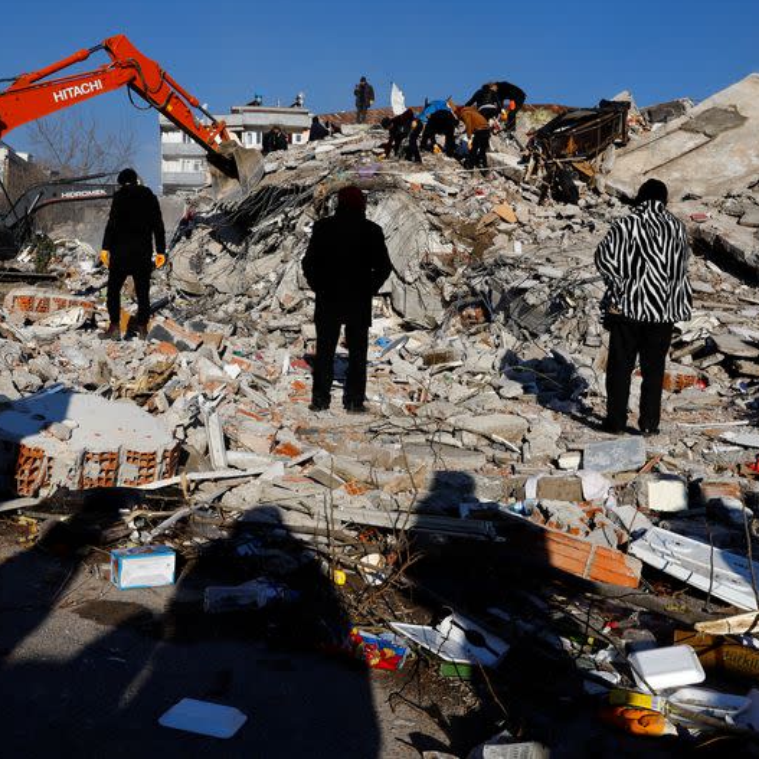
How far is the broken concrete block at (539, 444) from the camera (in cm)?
600.4
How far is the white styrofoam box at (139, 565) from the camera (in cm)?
383.0
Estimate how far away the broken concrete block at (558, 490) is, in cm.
500.0
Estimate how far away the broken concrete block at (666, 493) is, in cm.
495.3
